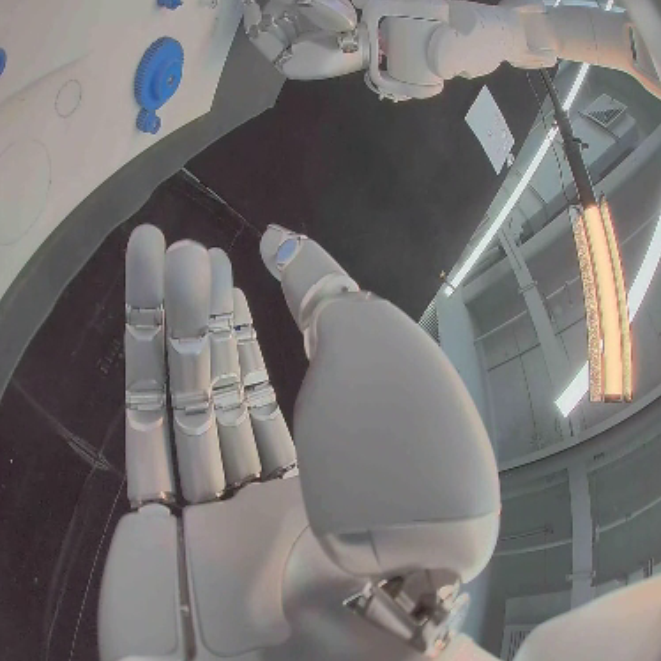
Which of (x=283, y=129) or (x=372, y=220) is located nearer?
(x=283, y=129)

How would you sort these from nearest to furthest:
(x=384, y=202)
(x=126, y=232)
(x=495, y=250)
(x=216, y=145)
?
(x=126, y=232) → (x=216, y=145) → (x=384, y=202) → (x=495, y=250)

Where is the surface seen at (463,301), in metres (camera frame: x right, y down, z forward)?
(1.839, -0.320, 3.013)

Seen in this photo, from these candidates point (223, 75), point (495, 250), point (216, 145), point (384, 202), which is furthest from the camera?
point (495, 250)

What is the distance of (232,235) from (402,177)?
27.89 inches

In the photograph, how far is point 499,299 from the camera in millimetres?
2618

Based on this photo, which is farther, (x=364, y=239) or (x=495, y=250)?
(x=495, y=250)

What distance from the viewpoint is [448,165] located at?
88.9cm

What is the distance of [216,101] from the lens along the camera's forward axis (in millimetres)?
283

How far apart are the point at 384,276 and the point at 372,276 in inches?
2.34

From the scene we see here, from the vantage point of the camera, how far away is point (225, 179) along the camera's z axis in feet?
2.668

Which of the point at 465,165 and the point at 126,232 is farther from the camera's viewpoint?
the point at 465,165

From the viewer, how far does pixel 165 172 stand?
262 millimetres

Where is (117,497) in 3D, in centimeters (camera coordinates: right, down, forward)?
(-57.9, 37.5, 42.6)

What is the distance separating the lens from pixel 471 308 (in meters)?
3.026

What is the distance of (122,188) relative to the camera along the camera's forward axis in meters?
0.183

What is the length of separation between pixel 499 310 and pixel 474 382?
2.856 feet

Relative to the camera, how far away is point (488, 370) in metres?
2.557

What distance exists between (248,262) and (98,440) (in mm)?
686

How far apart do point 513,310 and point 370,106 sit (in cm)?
263.9

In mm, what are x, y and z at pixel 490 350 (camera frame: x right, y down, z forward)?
(1991, 193, 2611)

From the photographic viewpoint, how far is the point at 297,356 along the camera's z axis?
0.857m

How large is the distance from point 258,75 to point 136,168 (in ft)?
1.093
